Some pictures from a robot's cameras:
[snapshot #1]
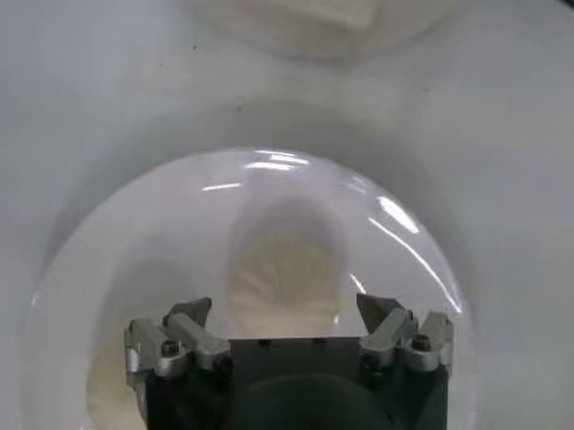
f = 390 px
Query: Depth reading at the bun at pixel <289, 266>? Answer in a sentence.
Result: It's roughly 11.4 inches from the lens.
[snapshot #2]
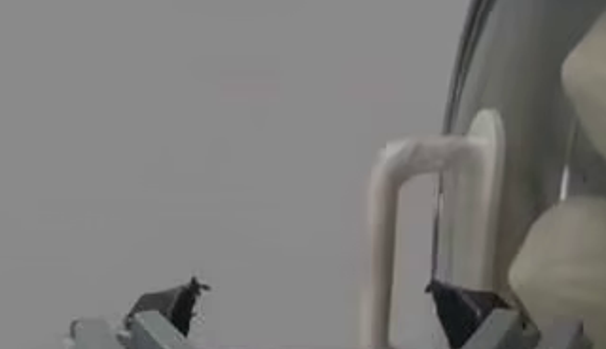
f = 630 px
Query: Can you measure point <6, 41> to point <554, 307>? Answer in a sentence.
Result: They're about 19.9 inches apart.
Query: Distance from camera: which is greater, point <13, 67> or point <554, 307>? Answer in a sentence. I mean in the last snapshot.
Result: Point <13, 67> is more distant.
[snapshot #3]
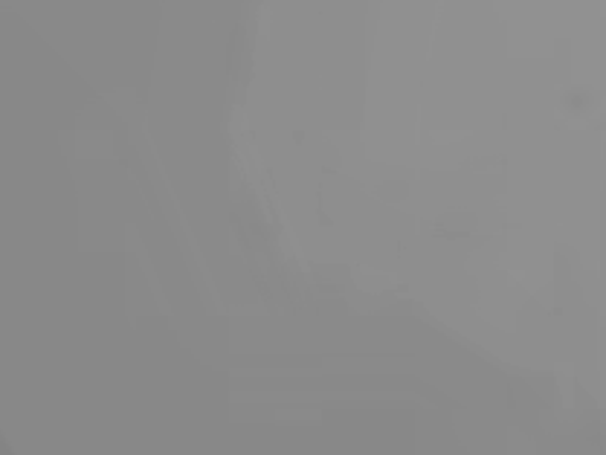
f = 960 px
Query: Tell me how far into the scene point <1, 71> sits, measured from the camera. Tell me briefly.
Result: Depth: 20.6 inches.
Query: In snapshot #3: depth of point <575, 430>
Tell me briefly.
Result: Approximately 19.3 inches.
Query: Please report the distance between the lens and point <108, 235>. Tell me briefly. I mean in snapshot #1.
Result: 10.3 inches from the camera.
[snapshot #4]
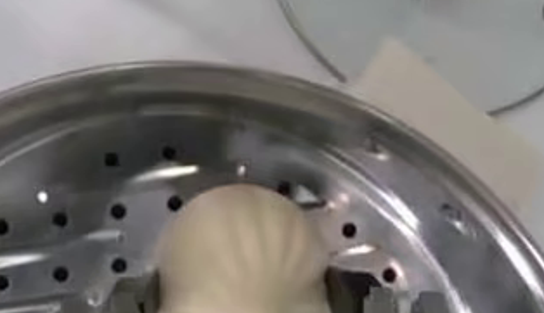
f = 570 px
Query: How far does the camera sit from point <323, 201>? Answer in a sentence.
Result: The depth is 10.7 inches.
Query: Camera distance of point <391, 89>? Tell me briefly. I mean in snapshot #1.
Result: 12.5 inches, roughly.
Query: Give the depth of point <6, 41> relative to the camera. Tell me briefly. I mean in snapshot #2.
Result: Looks like 22.0 inches.
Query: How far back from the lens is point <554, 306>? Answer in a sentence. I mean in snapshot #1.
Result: Point <554, 306> sits about 12.5 inches away.
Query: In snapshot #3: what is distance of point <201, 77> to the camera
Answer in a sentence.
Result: That's 20.2 inches.
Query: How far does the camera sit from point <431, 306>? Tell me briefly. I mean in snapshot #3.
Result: About 19.7 inches.
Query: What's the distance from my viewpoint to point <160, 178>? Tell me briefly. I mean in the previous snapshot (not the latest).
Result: Maybe 20.2 inches.
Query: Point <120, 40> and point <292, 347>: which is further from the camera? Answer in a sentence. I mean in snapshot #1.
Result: It would be point <120, 40>.
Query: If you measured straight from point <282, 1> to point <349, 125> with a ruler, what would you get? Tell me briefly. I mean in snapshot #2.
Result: Approximately 5.2 inches.
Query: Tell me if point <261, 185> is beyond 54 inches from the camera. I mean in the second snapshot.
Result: nope
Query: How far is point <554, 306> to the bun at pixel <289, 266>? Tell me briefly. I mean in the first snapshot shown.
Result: Best guess: 8.7 inches.
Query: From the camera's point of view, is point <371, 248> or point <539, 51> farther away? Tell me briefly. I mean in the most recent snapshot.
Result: Point <539, 51>, by depth.
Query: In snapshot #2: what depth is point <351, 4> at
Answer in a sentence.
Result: I'd estimate 23.0 inches.
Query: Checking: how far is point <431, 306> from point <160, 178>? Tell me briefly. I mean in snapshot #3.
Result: Just about 6.0 inches.
